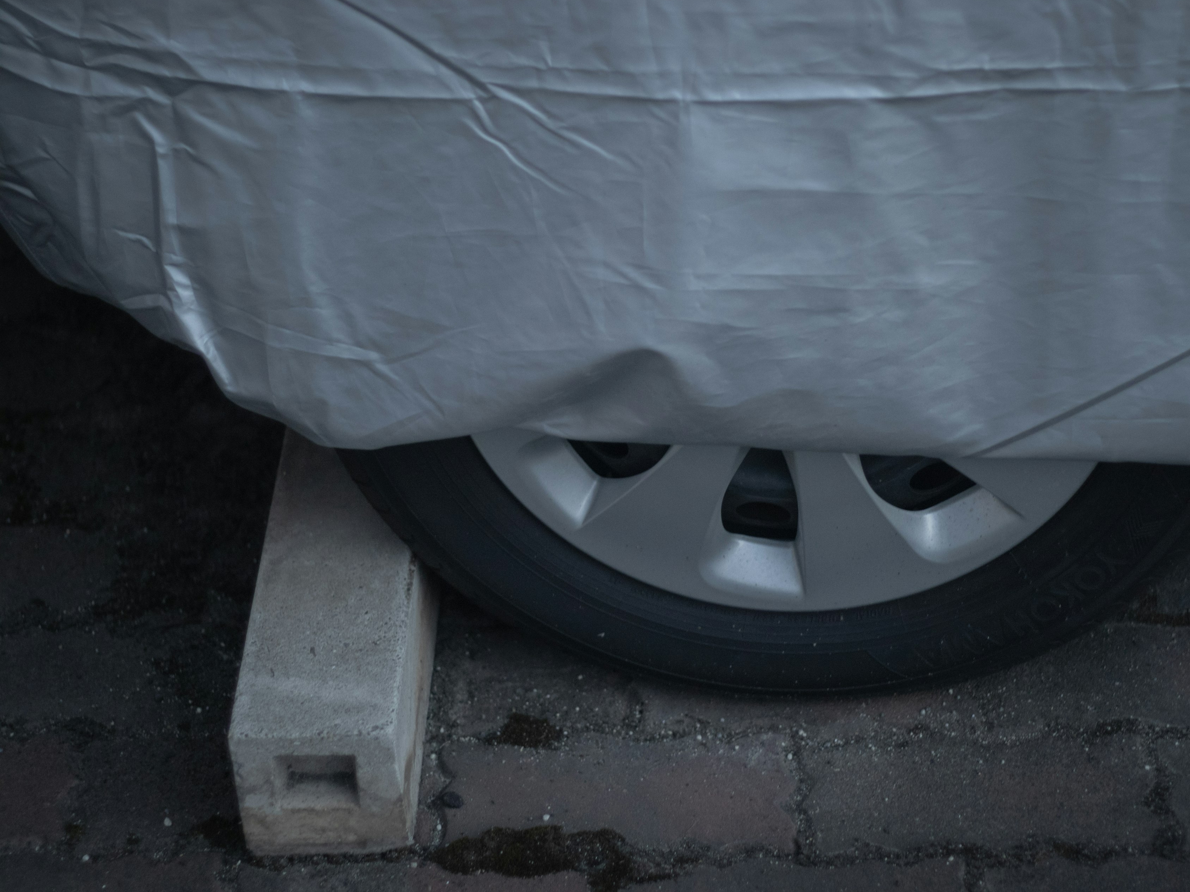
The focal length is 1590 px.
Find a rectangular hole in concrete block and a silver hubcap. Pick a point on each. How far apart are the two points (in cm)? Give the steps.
Rectangular hole in concrete block: pixel (318, 781), depth ≈ 86.8 cm
Silver hubcap: pixel (767, 569), depth ≈ 90.0 cm
Gap in the image plane ≈ 27.2 cm
Depth gap = 90.0 - 86.8 = 3.2 cm
Total distance = sqrt(gap in the image plane^2 + depth gap^2) = sqrt(27.2^2 + 3.2^2) = 27.4 cm
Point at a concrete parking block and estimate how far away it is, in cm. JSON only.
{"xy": [332, 669], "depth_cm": 86.6}
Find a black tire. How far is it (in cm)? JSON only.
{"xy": [783, 641], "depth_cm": 91.1}
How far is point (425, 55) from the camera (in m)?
0.714
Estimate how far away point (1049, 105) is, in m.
0.711
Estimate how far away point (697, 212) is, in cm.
73.7
